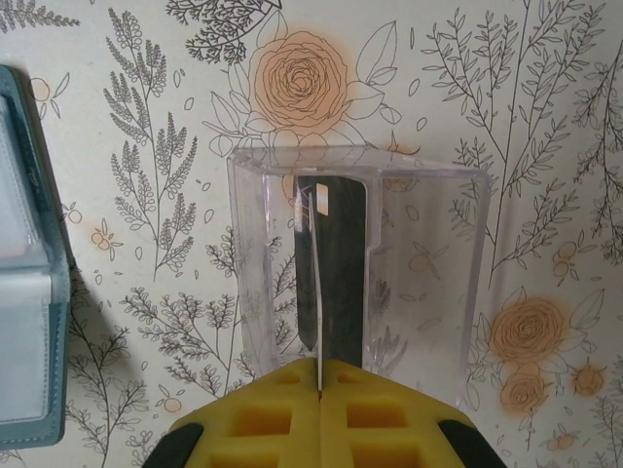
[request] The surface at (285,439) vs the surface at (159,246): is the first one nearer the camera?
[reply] Yep
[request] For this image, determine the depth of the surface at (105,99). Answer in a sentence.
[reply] The z-distance from the camera to the surface at (105,99) is 0.152 meters.
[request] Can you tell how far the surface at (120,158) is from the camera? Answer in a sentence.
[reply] The distance from the camera to the surface at (120,158) is 0.159 meters.
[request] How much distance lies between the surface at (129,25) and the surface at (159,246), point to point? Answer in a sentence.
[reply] Going straight from the surface at (129,25) to the surface at (159,246) covers 0.090 meters.
